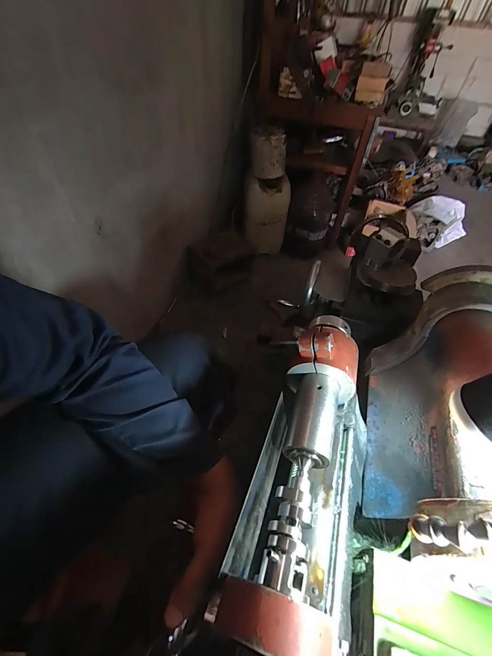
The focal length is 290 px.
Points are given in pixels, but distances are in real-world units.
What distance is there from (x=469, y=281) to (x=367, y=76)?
1.334 meters

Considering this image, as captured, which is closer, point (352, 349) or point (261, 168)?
point (352, 349)

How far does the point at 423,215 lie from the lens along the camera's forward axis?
5.854ft

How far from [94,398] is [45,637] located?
0.346 metres

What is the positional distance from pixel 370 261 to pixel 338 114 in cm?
116.0

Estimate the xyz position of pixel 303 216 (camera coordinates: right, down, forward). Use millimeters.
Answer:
(315, -613, 1597)

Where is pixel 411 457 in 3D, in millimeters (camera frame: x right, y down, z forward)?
(216, 169, 378)

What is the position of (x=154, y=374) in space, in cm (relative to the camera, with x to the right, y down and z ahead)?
(-11.4, 5.8, 36.0)

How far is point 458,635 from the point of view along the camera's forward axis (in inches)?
11.13

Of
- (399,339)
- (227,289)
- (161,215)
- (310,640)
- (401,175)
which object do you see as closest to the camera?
(310,640)

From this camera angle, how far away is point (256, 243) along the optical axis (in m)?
1.660

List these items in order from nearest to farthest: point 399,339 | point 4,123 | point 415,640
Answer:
point 415,640 → point 399,339 → point 4,123

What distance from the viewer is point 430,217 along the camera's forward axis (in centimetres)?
173.7

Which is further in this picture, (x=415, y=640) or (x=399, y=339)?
(x=399, y=339)

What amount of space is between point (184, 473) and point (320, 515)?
15.1 cm

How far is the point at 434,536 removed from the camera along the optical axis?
0.186 m

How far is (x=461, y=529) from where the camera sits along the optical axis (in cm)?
17.6

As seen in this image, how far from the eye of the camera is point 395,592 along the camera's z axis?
0.300 metres

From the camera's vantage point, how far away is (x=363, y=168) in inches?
80.23

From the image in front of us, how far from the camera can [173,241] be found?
1.588m

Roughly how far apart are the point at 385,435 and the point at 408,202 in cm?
200.8

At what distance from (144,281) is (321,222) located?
99.4 centimetres

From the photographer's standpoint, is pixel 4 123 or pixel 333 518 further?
pixel 4 123
